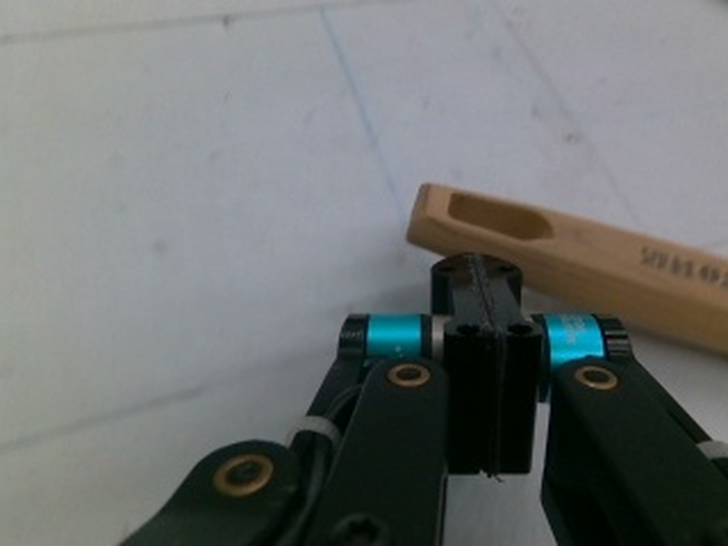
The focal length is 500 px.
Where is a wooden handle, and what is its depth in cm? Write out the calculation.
Pixel: (706, 301)
Edge pixels: (650, 329), (675, 244)
Apparent size = sqrt((675 - 650)^2 + (329 - 244)^2) = 89 px
Physical size: about 2.0 cm
Depth = focal length * physical size / apparent size = 500 * 2.0 / 89 = 11.2 cm
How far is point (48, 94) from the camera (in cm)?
14.5
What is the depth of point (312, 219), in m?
0.132
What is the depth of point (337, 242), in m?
0.129
